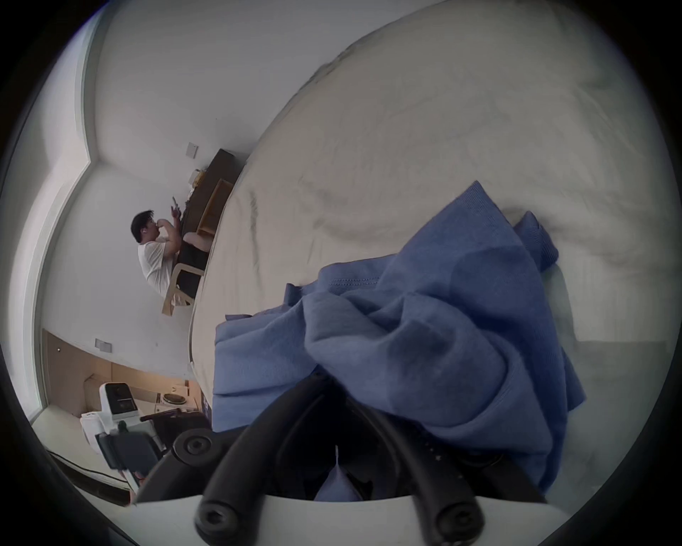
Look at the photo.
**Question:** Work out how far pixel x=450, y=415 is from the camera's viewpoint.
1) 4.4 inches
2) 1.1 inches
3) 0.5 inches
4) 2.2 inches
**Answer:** 4

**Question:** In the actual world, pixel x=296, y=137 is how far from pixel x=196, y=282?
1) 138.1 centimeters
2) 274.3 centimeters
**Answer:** 1

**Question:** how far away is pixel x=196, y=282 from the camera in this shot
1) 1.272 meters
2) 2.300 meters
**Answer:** 1

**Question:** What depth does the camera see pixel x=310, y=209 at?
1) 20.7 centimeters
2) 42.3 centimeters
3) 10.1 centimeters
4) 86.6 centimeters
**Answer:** 1

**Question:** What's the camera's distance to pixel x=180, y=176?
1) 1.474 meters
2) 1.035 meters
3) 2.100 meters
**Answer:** 1

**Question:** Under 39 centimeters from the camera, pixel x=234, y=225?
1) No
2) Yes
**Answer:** 1

